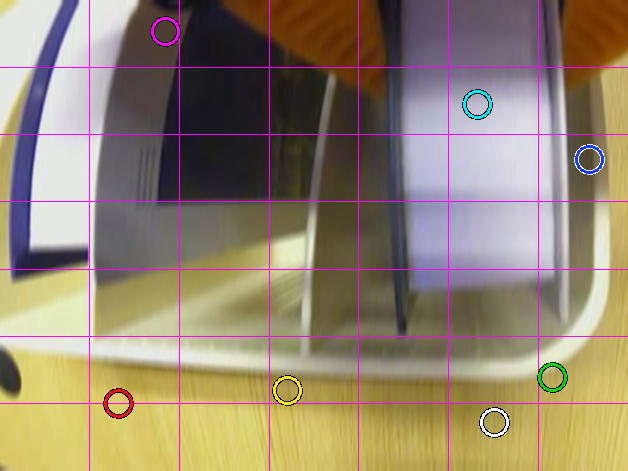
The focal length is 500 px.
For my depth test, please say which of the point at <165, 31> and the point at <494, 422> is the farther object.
the point at <494, 422>
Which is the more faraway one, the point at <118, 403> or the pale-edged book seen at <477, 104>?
the point at <118, 403>
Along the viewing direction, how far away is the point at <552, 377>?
around 11 inches
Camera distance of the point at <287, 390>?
around 14 inches
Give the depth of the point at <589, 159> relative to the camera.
around 5 inches
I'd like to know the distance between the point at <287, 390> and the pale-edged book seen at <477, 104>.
around 12 inches
